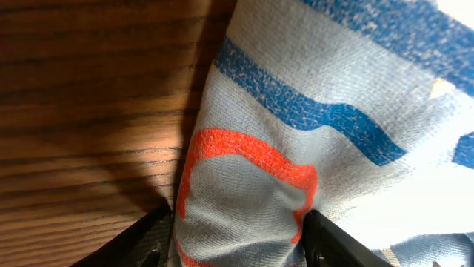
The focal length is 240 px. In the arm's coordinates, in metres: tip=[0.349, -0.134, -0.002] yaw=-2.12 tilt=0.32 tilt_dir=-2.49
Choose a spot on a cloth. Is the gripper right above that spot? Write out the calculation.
Cloth: at (333, 133)
Spot straight below the gripper: (235, 219)
Offset right in the picture ≈ 0.027 m
Offset up in the picture ≈ 0.042 m
Picture right, in the arm's axes = (cos(yaw), sin(yaw)) = (cos(-2.12), sin(-2.12)) = (-0.522, -0.853)
Picture up, in the arm's axes = (-sin(yaw), cos(yaw)) = (0.853, -0.522)
Move = offset right × picture right + offset up × picture up = 0.027 × (-0.522, -0.853) + 0.042 × (0.853, -0.522) = (0.022, -0.045) m
New position = tip + move = (0.349, -0.134) + (0.022, -0.045) = (0.371, -0.179) m
Distance to move = √(0.022² + (-0.045)²) = 0.050 m
Lined up (within 0.02 m)? 0.050 ≥ 0.02, so no
